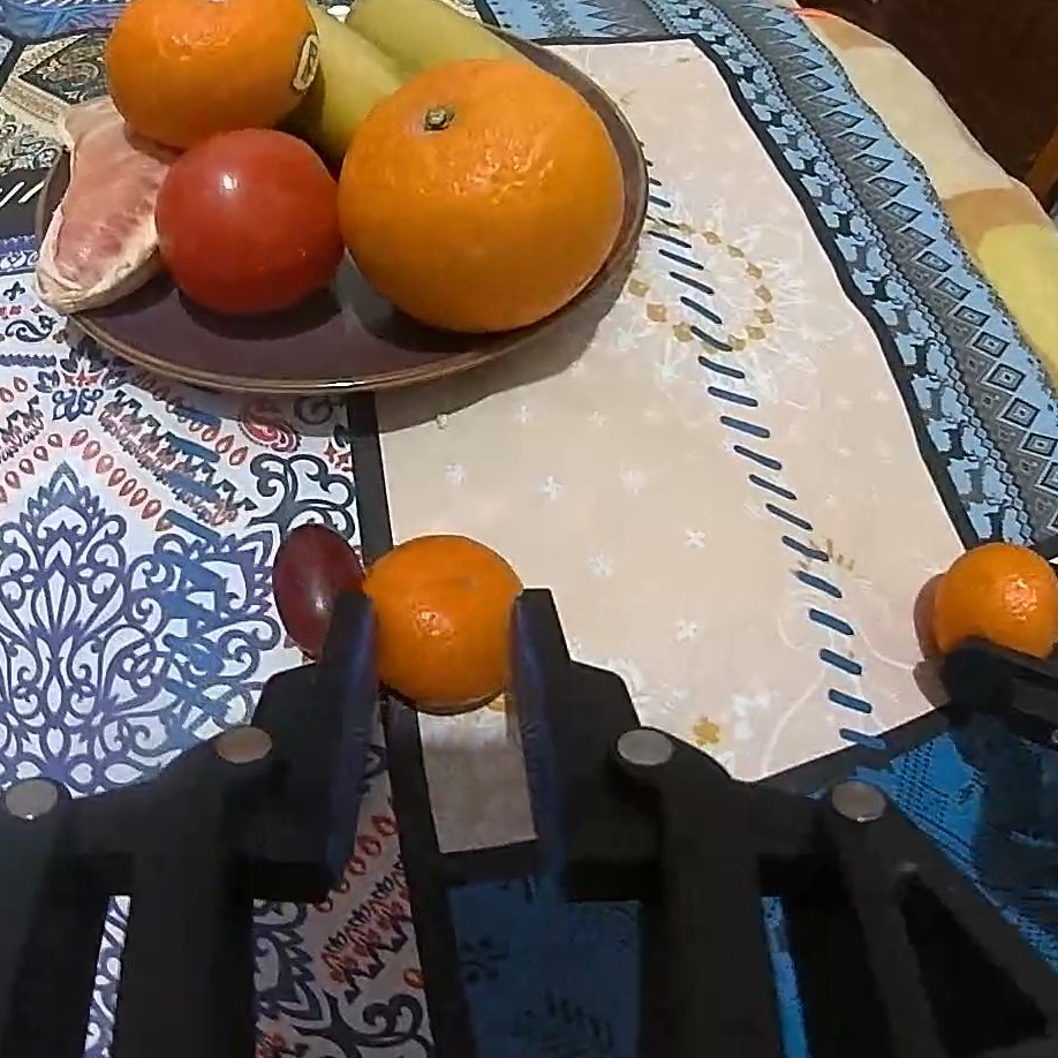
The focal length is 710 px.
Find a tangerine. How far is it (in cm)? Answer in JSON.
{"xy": [444, 596], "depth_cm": 12.5}
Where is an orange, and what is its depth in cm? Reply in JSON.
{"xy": [482, 196], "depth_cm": 13.6}
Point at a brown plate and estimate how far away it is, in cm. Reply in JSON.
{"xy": [334, 341], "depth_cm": 17.6}
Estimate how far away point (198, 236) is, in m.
0.15
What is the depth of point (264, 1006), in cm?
9.8
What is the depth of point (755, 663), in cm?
14.2
